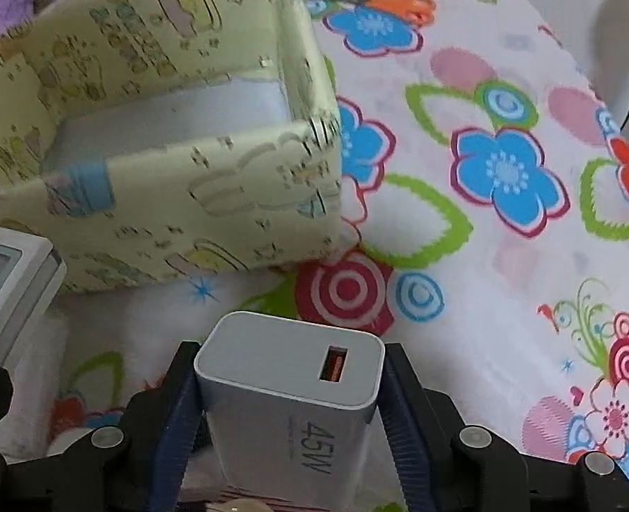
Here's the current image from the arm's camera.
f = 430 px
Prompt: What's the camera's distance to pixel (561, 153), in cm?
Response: The camera is 25.6 cm from pixel (561, 153).

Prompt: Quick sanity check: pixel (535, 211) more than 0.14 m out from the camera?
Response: Yes.

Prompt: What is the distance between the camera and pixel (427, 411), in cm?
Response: 8.8 cm, roughly.

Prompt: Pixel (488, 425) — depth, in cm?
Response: That's 18.3 cm.

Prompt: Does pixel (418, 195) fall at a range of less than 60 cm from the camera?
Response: Yes.

